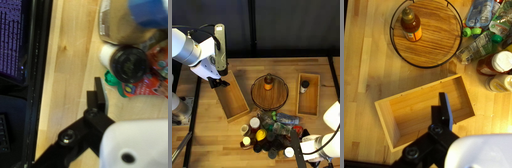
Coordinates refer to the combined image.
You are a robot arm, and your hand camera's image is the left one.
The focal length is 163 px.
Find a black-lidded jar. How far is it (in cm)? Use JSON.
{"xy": [129, 63], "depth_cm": 19.2}
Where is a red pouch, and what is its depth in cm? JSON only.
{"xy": [154, 87], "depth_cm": 27.9}
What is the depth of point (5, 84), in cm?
113.9
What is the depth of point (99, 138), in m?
0.103
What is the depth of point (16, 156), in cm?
56.2
